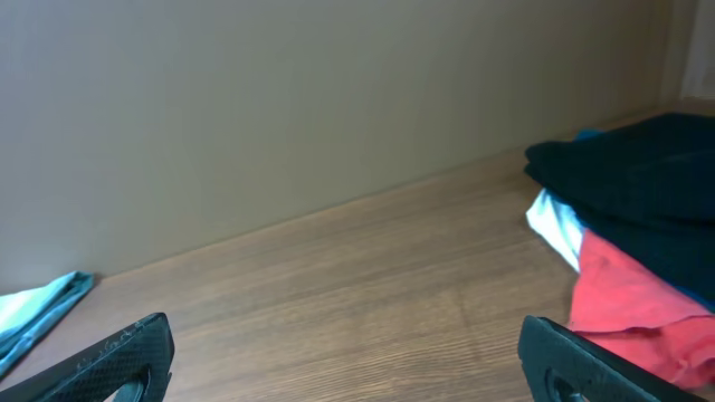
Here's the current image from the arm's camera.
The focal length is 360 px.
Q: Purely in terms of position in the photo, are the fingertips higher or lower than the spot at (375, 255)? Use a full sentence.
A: In the photo, the fingertips appear lower than the spot at (375, 255).
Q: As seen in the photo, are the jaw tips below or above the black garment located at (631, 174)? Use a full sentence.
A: In the photo, the jaw tips are below the black garment located at (631, 174).
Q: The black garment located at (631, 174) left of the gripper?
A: No
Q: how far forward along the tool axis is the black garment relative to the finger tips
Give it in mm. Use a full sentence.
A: Ignoring sideways offset, the black garment is ahead of the fingertips along the gripper's pointing direction by 303 millimeters.
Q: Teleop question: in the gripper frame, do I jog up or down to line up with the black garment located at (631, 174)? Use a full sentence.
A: In gripper coordinates, the vertical direction toward the black garment located at (631, 174) is down.
